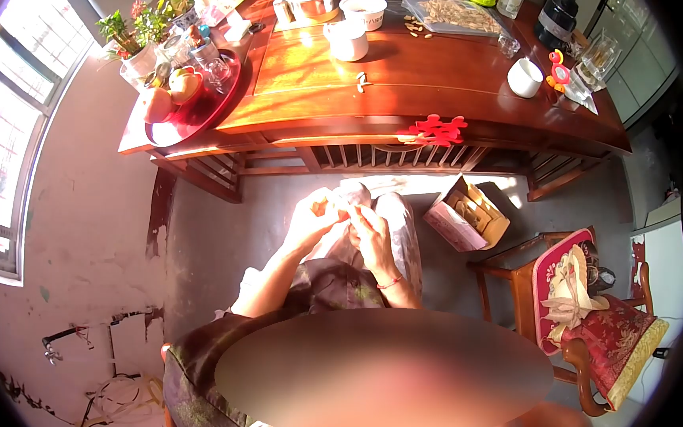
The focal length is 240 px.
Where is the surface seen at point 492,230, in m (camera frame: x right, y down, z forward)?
(0.595, 0.074, 0.829)

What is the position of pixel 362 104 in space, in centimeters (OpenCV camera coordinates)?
(4.2, -21.1, 44.1)

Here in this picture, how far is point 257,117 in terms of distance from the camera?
18.10 inches

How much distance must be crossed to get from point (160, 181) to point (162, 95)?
93.9 centimetres

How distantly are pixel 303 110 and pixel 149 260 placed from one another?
1.20 meters

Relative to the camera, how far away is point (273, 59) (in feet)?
1.62

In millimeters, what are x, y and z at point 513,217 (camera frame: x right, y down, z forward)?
(917, 31, 1065)

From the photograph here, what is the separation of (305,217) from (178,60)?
616mm

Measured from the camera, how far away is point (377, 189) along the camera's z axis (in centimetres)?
114.9

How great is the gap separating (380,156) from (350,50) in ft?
1.98

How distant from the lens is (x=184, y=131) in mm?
470

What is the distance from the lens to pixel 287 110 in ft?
1.49

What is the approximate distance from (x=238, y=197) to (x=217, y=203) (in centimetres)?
14.0

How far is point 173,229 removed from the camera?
1174mm

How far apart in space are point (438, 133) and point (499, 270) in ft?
1.83

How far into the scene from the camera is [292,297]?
0.44 m

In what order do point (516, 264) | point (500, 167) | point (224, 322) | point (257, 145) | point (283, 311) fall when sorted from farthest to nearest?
point (500, 167), point (516, 264), point (257, 145), point (283, 311), point (224, 322)

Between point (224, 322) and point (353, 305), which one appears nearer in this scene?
point (224, 322)

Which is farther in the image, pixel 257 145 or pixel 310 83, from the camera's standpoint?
pixel 257 145

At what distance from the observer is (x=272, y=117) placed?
0.46 metres

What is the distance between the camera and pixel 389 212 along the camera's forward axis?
2.081ft

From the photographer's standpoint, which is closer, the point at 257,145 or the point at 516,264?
the point at 257,145

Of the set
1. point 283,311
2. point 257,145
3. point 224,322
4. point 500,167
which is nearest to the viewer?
point 224,322
